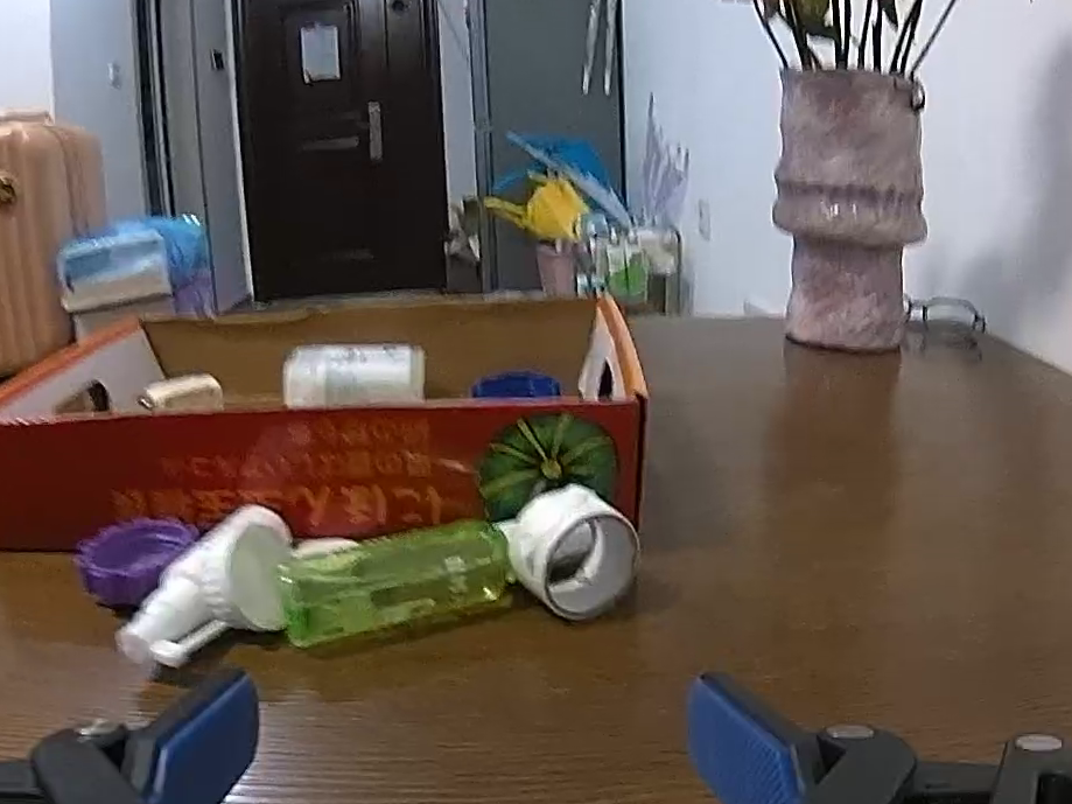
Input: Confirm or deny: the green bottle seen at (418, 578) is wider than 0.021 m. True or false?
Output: True.
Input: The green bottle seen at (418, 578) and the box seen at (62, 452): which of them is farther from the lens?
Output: The box is further away.
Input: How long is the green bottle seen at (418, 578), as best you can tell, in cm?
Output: It's 8.5 cm long.
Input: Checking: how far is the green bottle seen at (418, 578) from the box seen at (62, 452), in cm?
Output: ~18.5 cm
